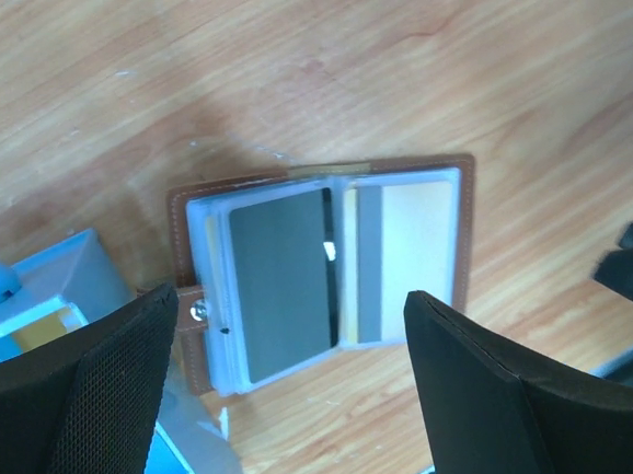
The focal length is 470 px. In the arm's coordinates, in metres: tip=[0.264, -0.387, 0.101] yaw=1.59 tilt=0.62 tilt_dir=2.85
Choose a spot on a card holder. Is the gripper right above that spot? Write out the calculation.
Card holder: pixel (310, 244)
Spot straight below the gripper: (263, 245)
Offset right in the image ~ 0.024 m
Offset up in the image ~ -0.003 m
Image right, in the arm's axes = (cos(yaw), sin(yaw)) = (cos(1.59), sin(1.59)) = (-0.019, 1.000)
Image up, in the arm's axes = (-sin(yaw), cos(yaw)) = (-1.000, -0.019)
Move = offset right * image right + offset up * image up = 0.024 * (-0.019, 1.000) + (-0.003) * (-1.000, -0.019) = (0.003, 0.024) m
Goal = tip + move = (0.264, -0.387) + (0.003, 0.024) = (0.267, -0.363) m
Distance to move = sqrt(0.003**2 + 0.024**2) = 0.024 m
Lined up (within 0.02 m)? 0.024 >= 0.02, so no
